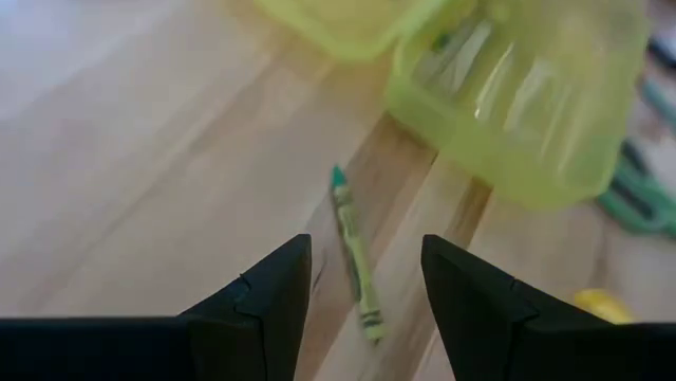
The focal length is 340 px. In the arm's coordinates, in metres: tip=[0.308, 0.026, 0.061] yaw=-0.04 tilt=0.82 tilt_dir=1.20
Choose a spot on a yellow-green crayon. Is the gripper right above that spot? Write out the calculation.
Yellow-green crayon: at (364, 294)
Going straight down, the gripper lands at: (317, 285)
Gap right in the image ≈ 0.025 m
Gap up in the image ≈ -0.004 m
Image right, in the arm's axes = (cos(yaw), sin(yaw)) = (cos(-0.04), sin(-0.04)) = (0.999, -0.040)
Image up, in the arm's axes = (-sin(yaw), cos(yaw)) = (0.040, 0.999)
Move = gap right * image right + gap up * image up = 0.025 * (0.999, -0.040) + (-0.004) * (0.040, 0.999) = (0.025, -0.005) m
Goal = tip + move = (0.308, 0.026) + (0.025, -0.005) = (0.333, 0.021) m
Distance to move = sqrt(0.025^2 + (-0.005)^2) = 0.025 m
Lined up (within 0.02 m)? 0.025 >= 0.02, so no
